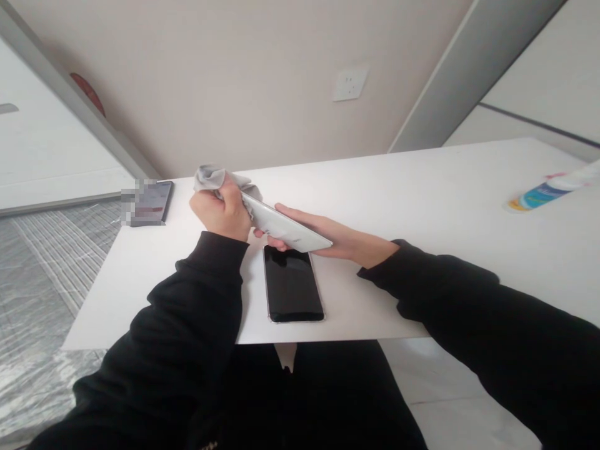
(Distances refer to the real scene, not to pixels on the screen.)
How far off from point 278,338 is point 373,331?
109 mm

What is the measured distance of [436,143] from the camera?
801 millimetres

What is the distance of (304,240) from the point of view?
0.250 m

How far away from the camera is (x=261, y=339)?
0.233m

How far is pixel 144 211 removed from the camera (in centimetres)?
35.8

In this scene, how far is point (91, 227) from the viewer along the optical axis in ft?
1.769

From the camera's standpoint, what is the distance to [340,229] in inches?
9.69

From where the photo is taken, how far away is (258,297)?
266 millimetres

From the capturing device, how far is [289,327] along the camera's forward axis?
0.244 m

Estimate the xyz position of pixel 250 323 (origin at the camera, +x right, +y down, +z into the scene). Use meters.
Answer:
(-0.062, 0.169, 0.245)

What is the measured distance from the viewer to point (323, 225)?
0.239m

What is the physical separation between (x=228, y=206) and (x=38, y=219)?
38.12 inches

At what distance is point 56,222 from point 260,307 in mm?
891

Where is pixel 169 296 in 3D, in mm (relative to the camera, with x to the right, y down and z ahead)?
(-142, 105, 191)

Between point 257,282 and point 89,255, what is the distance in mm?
590

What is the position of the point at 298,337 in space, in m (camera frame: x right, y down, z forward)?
(-0.003, 0.176, 0.235)
